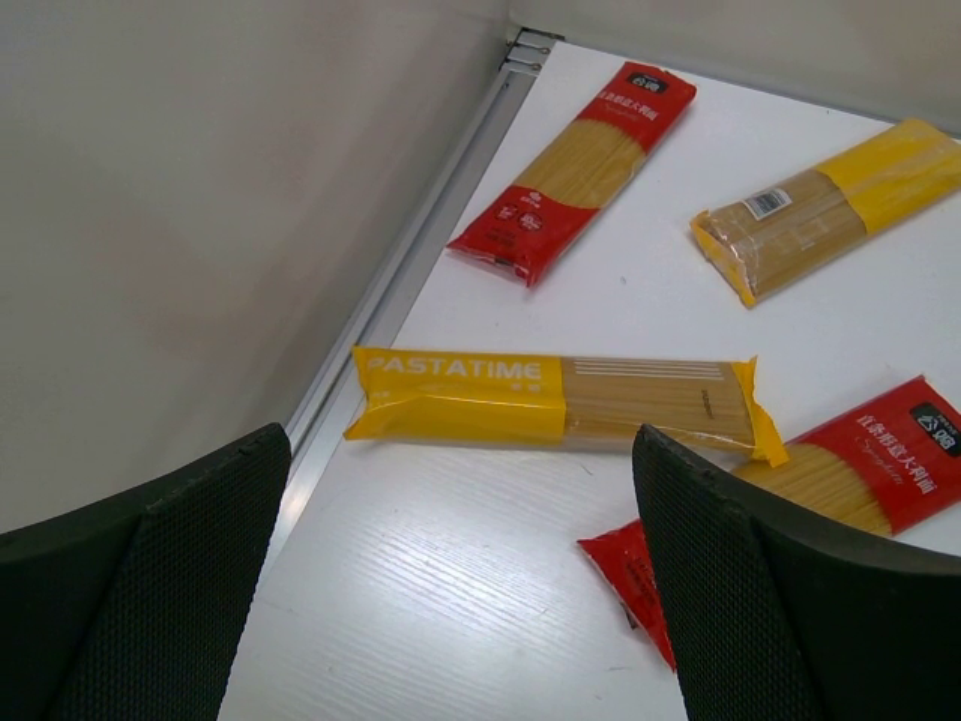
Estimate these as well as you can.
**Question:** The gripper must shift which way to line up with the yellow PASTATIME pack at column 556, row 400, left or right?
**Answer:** Right

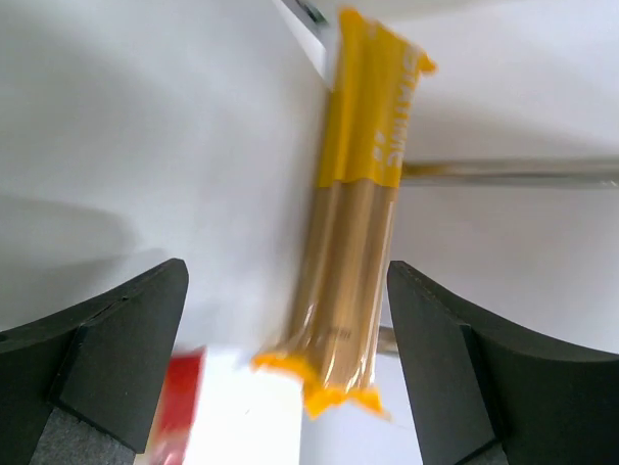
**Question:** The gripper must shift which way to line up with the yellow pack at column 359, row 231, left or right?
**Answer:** Right

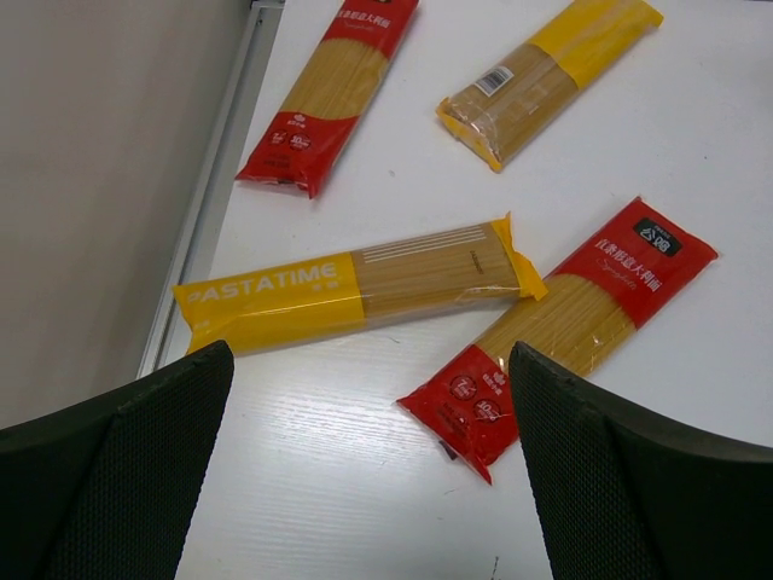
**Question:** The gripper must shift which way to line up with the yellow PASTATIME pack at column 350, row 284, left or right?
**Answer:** Left

